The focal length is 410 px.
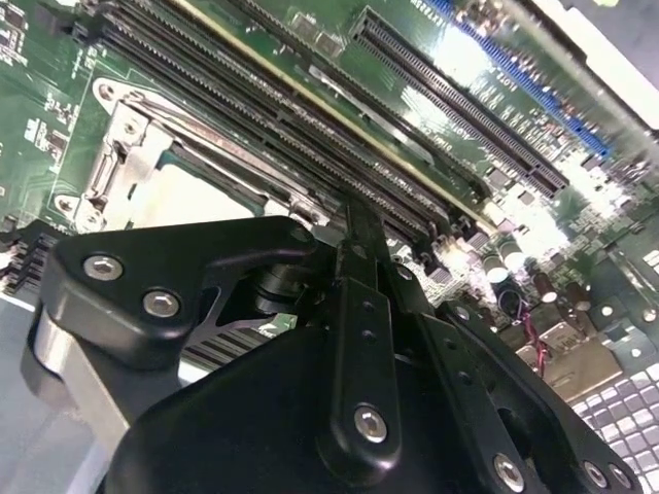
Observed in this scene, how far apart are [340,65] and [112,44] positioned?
74mm

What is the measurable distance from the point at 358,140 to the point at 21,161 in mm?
135

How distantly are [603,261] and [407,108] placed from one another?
11.0 cm

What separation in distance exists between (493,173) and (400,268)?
57 mm

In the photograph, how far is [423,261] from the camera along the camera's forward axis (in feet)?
0.527

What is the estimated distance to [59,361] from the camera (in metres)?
0.073

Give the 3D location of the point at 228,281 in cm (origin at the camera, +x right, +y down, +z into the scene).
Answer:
(-2.3, 0.8, 9.3)

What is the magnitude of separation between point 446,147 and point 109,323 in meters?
0.123

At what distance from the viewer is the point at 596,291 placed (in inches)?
6.90

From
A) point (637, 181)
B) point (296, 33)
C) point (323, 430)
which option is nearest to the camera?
point (323, 430)

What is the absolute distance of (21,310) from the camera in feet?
0.646

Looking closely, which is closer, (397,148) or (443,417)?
(443,417)

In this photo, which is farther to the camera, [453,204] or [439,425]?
[453,204]

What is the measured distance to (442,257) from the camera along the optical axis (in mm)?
156

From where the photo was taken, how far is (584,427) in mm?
88

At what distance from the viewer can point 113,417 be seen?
6.3cm

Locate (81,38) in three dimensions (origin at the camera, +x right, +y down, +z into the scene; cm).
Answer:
(-7.4, -6.2, 12.1)

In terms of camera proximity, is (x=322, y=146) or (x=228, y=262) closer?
(x=228, y=262)

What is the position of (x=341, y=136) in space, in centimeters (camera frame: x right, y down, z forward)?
(0.5, -3.9, 14.6)

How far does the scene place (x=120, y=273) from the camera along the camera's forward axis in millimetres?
72

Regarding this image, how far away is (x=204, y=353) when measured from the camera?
215 mm

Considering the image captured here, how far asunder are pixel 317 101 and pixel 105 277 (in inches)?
3.73

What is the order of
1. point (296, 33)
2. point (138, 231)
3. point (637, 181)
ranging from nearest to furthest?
point (138, 231)
point (296, 33)
point (637, 181)
